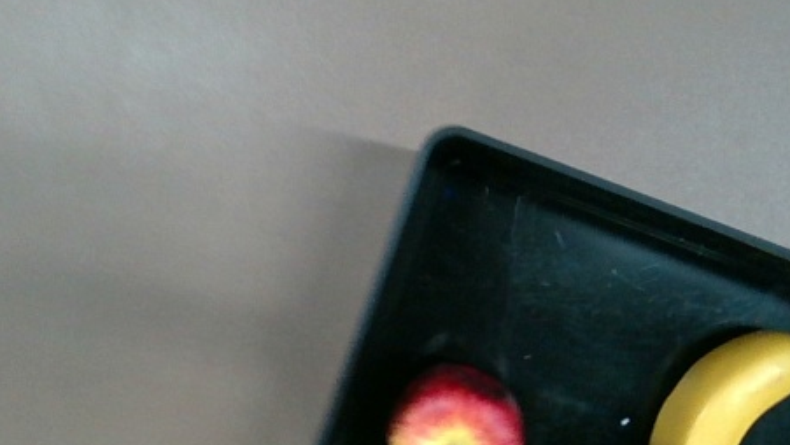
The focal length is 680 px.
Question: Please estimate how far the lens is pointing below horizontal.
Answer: about 84°

